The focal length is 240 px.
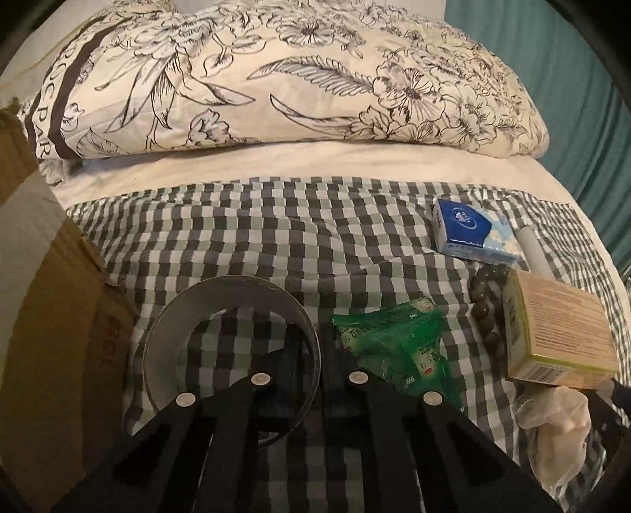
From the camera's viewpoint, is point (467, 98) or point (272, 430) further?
point (467, 98)

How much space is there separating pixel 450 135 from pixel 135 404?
1.394ft

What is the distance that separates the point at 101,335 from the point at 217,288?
0.232 feet

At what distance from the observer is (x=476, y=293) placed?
0.143 meters

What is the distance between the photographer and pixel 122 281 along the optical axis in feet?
0.466

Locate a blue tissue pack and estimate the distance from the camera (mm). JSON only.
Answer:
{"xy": [469, 233], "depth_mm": 150}

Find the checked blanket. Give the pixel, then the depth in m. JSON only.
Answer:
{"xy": [245, 236], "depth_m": 0.165}

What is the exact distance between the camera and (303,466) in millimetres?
90

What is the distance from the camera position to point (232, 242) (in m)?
0.161

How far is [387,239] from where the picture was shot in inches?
6.69

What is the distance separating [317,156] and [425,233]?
0.139 m

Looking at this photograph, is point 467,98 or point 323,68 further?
point 467,98

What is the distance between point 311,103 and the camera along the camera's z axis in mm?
210

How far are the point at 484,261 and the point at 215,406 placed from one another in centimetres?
19.4

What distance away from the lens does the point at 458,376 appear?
11.2 cm

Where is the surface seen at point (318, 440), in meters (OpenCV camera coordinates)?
(0.006, 0.083, 0.099)

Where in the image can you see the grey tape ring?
(233, 347)

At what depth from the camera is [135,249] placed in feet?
0.517

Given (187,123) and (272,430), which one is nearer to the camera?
(272,430)

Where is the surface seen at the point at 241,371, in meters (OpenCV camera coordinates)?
(-0.033, 0.052, 0.115)

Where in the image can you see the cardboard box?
[51,315]

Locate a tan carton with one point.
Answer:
(556, 336)

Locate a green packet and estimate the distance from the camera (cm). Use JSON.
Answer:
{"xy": [398, 347], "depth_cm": 10.8}
